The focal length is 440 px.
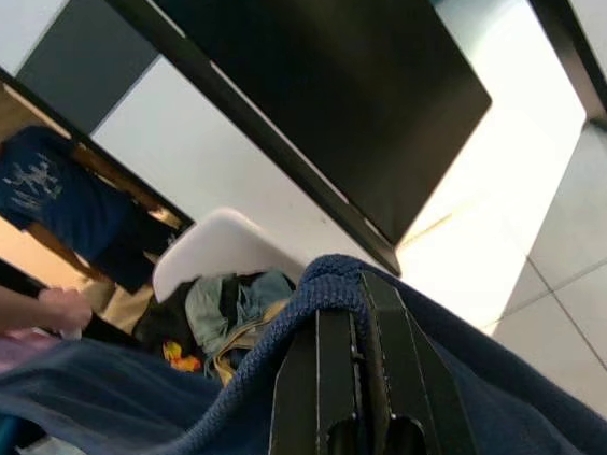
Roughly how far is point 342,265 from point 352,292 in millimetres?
14

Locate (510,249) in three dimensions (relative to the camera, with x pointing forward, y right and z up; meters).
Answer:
(0.997, 0.487, -0.050)

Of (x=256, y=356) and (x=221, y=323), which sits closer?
(x=256, y=356)

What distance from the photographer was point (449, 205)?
124.9cm

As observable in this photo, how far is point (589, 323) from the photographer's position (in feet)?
2.62

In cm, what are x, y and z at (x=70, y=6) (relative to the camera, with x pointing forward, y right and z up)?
(103.0, -55.2, 52.4)

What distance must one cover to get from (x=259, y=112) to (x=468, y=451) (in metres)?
1.17

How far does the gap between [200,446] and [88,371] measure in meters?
0.10

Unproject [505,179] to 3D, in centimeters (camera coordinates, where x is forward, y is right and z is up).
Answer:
(112.8, 53.7, 12.9)

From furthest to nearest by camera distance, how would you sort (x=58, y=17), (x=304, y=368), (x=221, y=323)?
(x=58, y=17) > (x=221, y=323) > (x=304, y=368)

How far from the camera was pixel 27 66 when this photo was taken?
1.09 metres

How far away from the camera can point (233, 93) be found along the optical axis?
1141mm

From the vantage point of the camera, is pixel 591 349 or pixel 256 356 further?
pixel 591 349

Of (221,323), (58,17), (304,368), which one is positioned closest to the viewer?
(304,368)

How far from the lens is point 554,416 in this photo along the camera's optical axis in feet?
0.39

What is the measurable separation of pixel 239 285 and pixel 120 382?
49.5 centimetres

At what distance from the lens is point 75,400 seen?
0.543 feet

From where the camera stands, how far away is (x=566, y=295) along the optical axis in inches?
33.52

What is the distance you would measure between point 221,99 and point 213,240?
499mm

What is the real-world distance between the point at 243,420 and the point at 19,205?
1.56 m

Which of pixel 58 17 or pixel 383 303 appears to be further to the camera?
pixel 58 17

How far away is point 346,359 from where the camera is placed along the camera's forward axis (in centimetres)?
7.6

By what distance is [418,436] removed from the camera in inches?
2.56
